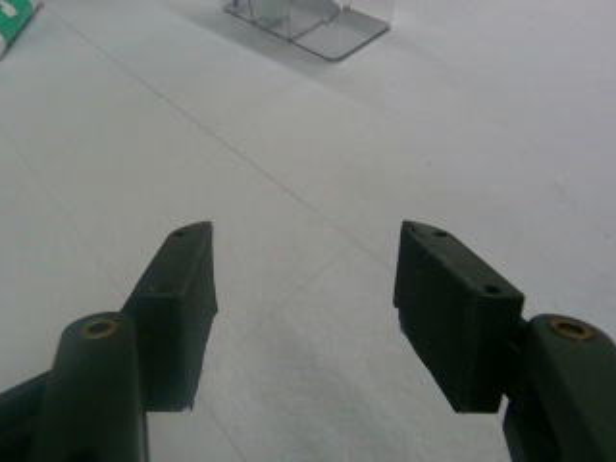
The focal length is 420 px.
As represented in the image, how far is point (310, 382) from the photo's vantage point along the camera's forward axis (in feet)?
0.51

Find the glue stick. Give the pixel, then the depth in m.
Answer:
(0, 25), 0.307 m

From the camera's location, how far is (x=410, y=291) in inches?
3.81

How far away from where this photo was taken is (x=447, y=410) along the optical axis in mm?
148

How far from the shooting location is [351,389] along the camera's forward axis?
0.502 ft

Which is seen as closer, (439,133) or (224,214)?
(224,214)

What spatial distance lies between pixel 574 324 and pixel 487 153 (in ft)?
0.54

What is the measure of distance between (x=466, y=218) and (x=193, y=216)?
128 mm

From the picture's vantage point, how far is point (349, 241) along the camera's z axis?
0.19 metres

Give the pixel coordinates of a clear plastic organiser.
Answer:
(314, 27)

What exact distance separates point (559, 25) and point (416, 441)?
10.73 inches

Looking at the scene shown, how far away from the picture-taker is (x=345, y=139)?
9.05 inches

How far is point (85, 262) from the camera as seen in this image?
191 millimetres

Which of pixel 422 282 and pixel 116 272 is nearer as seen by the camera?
pixel 422 282

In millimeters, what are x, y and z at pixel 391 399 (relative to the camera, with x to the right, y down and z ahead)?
(29, 60, 151)

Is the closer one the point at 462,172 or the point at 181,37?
the point at 462,172

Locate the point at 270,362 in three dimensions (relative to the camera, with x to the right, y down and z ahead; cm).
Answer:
(-1.5, 5.1, 16.0)

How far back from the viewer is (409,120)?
9.30 inches

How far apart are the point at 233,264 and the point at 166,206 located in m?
0.05
